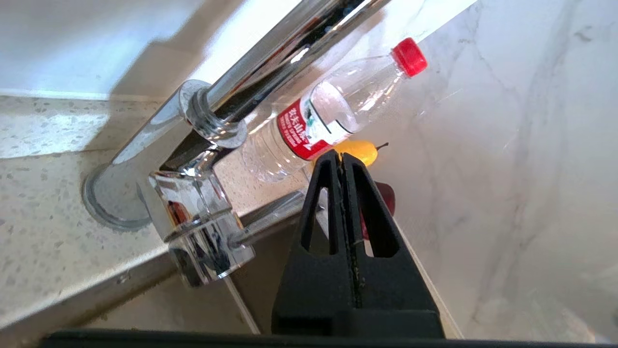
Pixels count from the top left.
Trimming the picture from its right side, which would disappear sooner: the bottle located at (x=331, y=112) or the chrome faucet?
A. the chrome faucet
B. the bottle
B
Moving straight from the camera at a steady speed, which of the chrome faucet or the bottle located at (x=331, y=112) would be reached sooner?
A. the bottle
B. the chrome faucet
B
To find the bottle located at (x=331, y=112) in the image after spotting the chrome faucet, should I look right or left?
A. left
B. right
B
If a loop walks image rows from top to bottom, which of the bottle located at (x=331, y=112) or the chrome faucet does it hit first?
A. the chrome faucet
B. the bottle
B
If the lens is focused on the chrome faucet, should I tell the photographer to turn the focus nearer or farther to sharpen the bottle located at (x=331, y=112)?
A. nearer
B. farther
B
